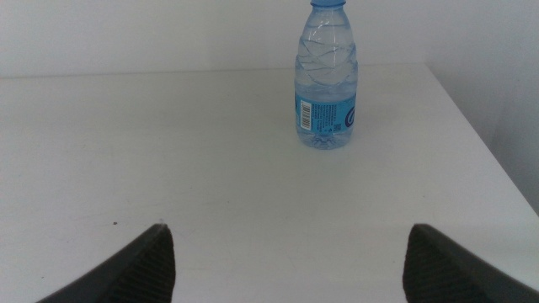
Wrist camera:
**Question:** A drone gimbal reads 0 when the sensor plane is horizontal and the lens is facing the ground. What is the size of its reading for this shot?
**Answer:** ~54°

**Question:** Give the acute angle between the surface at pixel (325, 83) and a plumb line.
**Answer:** ~6°

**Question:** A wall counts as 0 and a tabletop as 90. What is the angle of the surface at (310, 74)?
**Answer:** ~6°

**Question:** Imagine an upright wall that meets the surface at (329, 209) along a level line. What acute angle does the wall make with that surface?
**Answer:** ~90°

